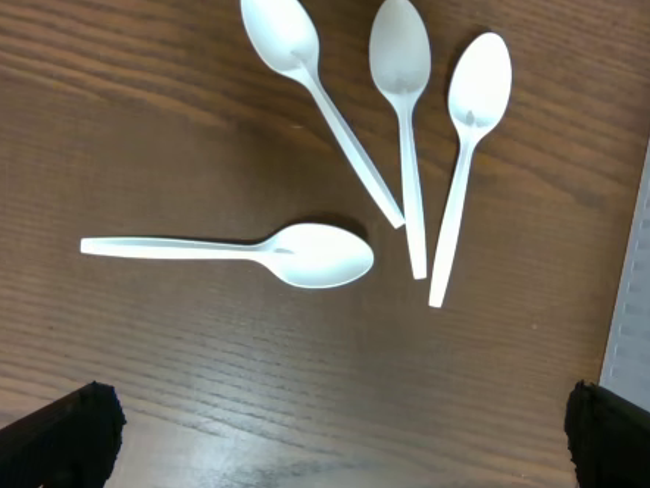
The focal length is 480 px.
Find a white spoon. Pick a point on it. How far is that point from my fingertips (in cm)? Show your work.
Where the fingertips would meet: at (334, 410), depth ≈ 9.5 cm
White spoon: at (316, 256), depth ≈ 28.1 cm
Ahead = object depth − fingertip depth = 28.1 − 9.5 = 18.6 cm
Right of the fingertips ≈ -1.2 cm
Down from the fingertips ≈ -2.5 cm
Straight-line distance = √(ahead² + right² + down²) = √(18.6² + (-1.2)² + (-2.5)²) = 18.8 cm
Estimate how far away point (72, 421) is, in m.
0.080
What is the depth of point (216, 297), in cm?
28.3
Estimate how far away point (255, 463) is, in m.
0.283
